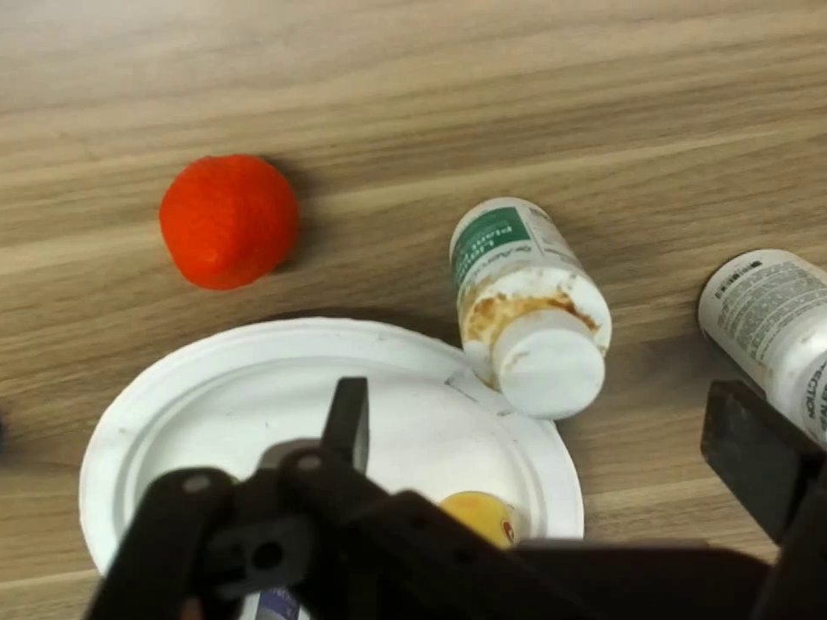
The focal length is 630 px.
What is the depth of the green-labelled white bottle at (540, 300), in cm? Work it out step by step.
Real size ≈ 3.8 cm
Edges: (465, 351), (585, 271)
Size in the image = √((585 − 465)² + (351 − 271)²) = 144 px
Depth = focal length × real size / size in the image = 630 × 3.8 / 144 = 16.6 cm
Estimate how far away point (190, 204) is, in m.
0.193
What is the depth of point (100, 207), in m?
0.236
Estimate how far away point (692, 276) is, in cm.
25.1
